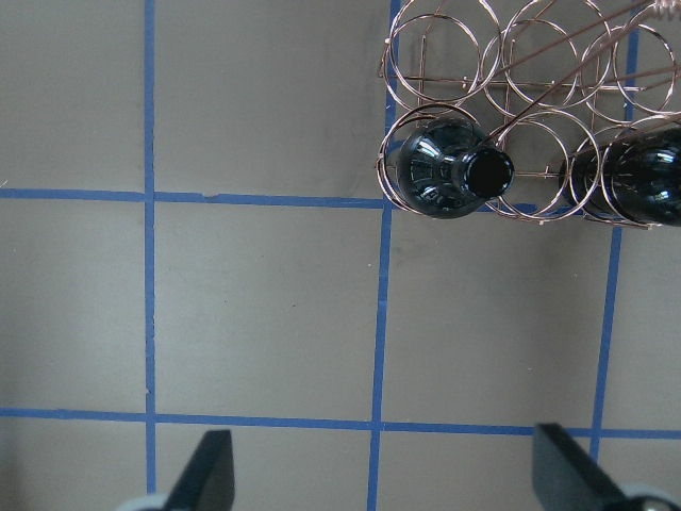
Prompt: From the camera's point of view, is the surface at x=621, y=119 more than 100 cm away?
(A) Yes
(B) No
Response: (B)

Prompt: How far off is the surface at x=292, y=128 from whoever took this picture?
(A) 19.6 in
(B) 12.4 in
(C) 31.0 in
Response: (A)

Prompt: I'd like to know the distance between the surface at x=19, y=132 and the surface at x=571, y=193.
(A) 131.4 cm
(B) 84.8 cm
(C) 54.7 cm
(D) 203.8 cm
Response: (C)

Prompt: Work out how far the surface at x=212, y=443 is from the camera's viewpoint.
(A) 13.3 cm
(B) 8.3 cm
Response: (A)

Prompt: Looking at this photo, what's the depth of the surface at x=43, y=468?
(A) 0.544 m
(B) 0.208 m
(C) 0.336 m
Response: (A)

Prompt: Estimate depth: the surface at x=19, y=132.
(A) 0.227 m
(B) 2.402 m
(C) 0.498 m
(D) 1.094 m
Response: (C)

